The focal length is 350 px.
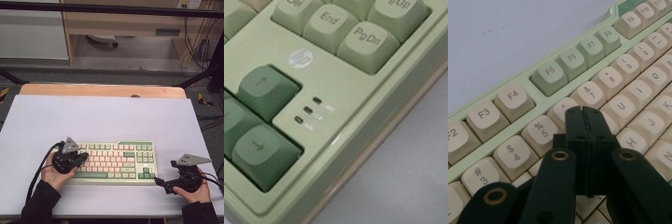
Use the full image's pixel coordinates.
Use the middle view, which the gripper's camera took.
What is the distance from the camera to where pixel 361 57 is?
13.0 cm

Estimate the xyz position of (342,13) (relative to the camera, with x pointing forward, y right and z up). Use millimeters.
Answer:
(140, 2, 39)

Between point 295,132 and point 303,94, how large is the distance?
0.054ft

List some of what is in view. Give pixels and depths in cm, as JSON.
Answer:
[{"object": "keyboard", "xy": [316, 190], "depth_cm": 12.0}]

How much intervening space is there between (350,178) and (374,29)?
57 mm

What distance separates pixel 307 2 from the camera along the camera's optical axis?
0.147 meters

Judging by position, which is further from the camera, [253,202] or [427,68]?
[427,68]

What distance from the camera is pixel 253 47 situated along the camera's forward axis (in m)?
0.147

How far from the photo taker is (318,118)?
0.408 feet

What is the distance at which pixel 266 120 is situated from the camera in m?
0.126

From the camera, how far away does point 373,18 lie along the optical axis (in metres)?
0.138

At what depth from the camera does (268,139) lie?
0.115m

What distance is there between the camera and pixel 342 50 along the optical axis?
0.441 ft

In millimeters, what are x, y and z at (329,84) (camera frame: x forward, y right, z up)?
(131, -3, 10)

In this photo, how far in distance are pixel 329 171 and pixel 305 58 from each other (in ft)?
0.153

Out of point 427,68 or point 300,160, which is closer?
point 300,160

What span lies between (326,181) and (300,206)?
0.042 ft
